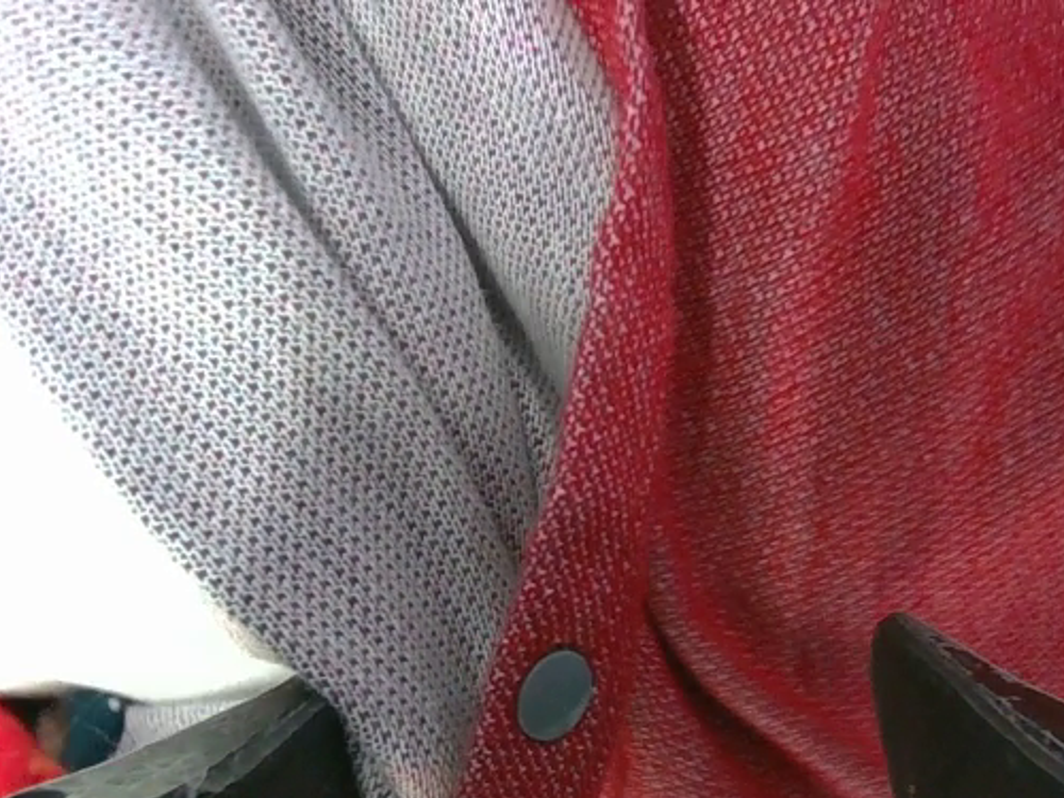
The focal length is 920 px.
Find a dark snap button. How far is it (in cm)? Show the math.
Position in the image: (556, 692)
Endpoints: (528, 735), (582, 653)
Size in pixels = √((582 − 528)² + (735 − 653)²) = 98 px
True size ≈ 1.2 cm
Distance = focal length × true size ÷ size in pixels = 920 × 1.2 ÷ 98 = 11.3 cm
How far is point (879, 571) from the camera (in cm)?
17.9
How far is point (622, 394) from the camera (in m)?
0.121
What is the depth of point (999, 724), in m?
0.095
